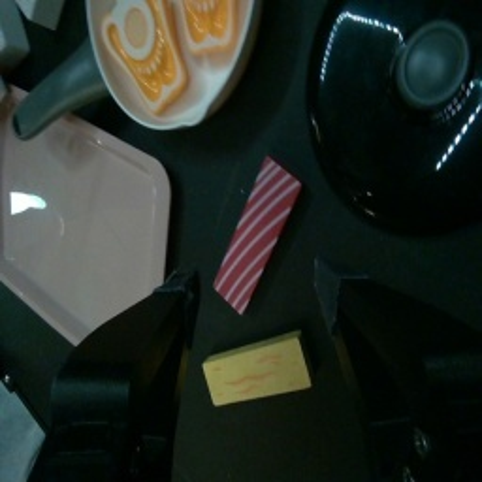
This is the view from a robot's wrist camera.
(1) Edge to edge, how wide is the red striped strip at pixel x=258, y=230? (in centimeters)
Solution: It measures about 2.6 centimeters.
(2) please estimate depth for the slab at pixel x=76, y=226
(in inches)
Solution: Roughly 10.1 inches.
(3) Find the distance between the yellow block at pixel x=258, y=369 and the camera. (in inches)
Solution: 7.3 inches from the camera.
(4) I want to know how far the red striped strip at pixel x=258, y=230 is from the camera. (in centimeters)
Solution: 17.4 centimeters, roughly.
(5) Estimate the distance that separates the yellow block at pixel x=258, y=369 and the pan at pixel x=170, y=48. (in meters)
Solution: roughly 0.154 meters
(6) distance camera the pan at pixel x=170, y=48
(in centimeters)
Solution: Somewhere near 17.0 centimeters.
